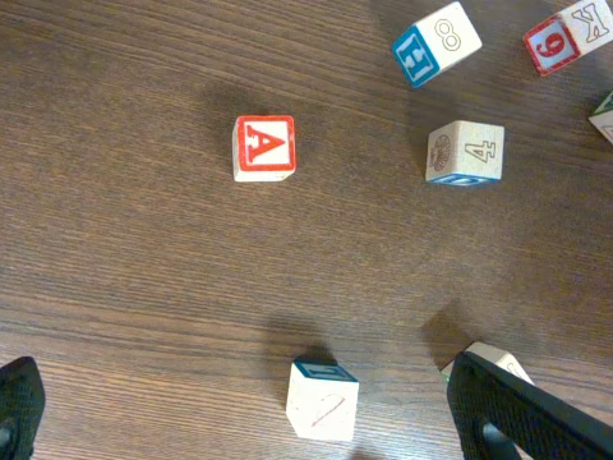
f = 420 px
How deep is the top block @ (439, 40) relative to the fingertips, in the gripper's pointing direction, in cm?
18 cm
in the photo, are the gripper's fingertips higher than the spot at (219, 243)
no
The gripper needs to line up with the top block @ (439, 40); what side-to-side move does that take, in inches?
right by 4 in
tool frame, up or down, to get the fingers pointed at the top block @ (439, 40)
up
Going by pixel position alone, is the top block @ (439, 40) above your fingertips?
yes
